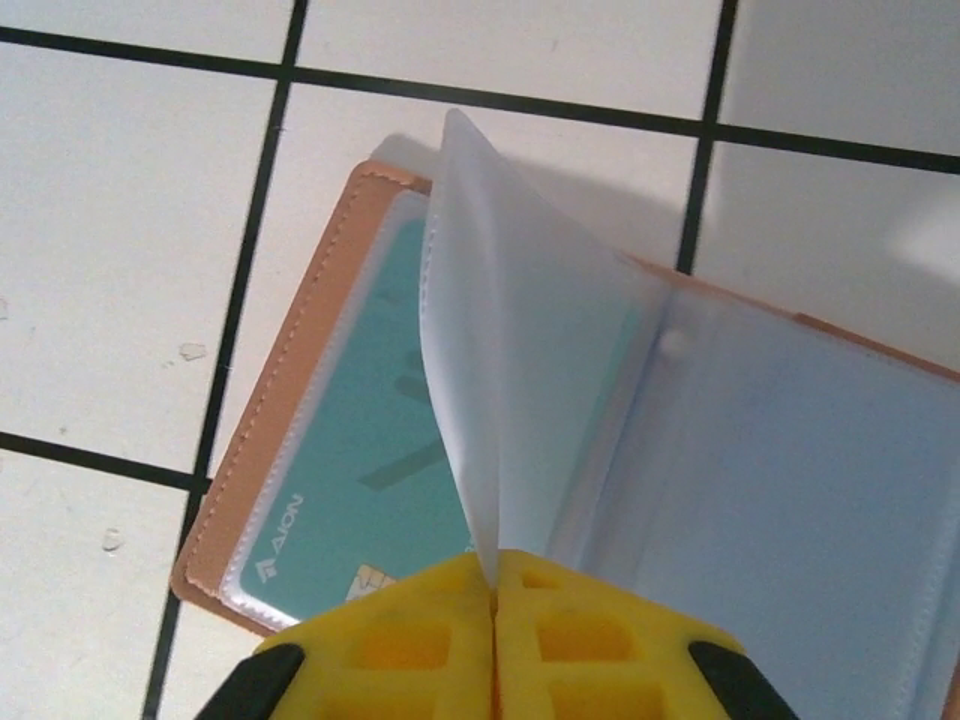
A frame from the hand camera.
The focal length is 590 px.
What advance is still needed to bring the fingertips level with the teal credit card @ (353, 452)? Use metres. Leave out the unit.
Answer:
0.036
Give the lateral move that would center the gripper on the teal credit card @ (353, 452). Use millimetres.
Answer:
left: 29
